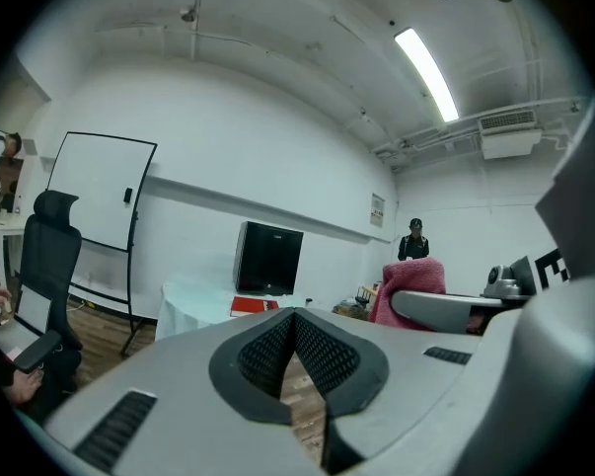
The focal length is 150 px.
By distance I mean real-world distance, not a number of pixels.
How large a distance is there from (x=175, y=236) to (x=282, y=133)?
1525 mm

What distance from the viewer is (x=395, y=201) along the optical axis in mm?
2640

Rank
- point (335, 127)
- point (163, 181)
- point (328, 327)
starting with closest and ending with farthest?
1. point (328, 327)
2. point (163, 181)
3. point (335, 127)

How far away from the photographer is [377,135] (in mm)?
1863

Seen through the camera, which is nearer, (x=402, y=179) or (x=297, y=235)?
(x=297, y=235)

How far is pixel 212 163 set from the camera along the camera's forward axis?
1.133m

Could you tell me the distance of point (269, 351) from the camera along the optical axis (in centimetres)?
7.6

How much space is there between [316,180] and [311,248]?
0.829 metres

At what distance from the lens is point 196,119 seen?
1001 mm

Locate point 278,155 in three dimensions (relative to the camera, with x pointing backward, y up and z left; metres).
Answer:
(-1.433, 0.870, 0.196)

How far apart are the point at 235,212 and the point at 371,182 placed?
2122mm

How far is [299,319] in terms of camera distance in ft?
0.326

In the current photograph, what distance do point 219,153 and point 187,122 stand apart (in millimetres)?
461

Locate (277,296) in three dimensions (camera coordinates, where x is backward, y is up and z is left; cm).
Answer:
(-95.6, -39.5, 13.1)

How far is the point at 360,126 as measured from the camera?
5.853 feet

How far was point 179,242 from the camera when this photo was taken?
3.751 ft

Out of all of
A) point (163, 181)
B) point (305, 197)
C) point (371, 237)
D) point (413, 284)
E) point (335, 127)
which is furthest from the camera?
point (371, 237)

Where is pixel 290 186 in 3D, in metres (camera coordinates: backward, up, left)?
(-1.519, 0.550, 0.072)

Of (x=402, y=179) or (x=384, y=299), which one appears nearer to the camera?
(x=384, y=299)

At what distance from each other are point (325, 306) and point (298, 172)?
1.821 m

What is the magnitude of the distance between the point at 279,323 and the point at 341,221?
1.925 m

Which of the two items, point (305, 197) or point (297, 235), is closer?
point (297, 235)

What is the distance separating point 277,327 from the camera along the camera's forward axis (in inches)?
3.44
